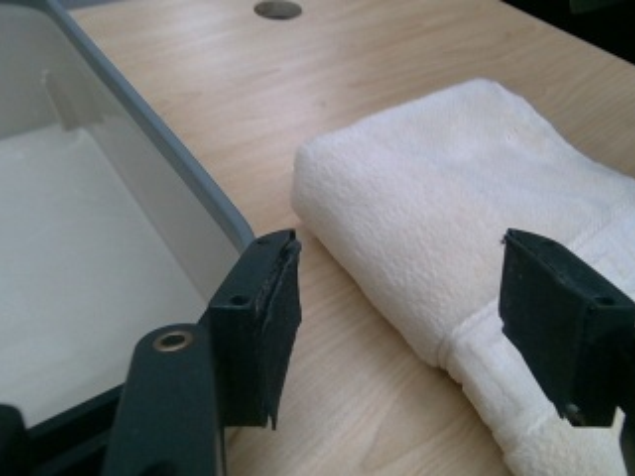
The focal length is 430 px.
In terms of distance from the camera, does the towel at (491, 229) exceed the bin at (42, 246)?
a) No
b) Yes
a)
The towel at (491, 229) and the bin at (42, 246): distance?
a) 4.7 in
b) 8.9 in
c) 1.3 in
d) 2.4 in
b)
How far away from the viewer does the spot at (165, 268) sit?
a) 9.0 in
b) 18.8 in
c) 13.0 in
a)
